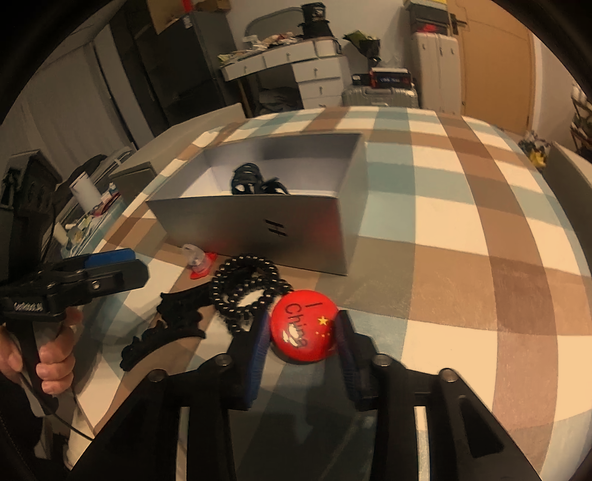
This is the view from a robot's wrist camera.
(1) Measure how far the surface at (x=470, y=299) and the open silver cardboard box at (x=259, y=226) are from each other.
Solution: approximately 14.6 cm
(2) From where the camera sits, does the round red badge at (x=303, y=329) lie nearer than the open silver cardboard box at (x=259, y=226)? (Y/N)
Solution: Y
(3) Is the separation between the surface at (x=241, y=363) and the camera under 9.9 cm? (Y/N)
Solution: Y
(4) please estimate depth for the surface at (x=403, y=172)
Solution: approximately 22.0 cm
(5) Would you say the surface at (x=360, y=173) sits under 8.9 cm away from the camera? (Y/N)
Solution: N
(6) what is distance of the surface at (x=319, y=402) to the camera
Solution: approximately 10.3 cm
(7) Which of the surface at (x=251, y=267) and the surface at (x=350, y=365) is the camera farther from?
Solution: the surface at (x=251, y=267)
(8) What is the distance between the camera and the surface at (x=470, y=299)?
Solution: approximately 11.7 cm
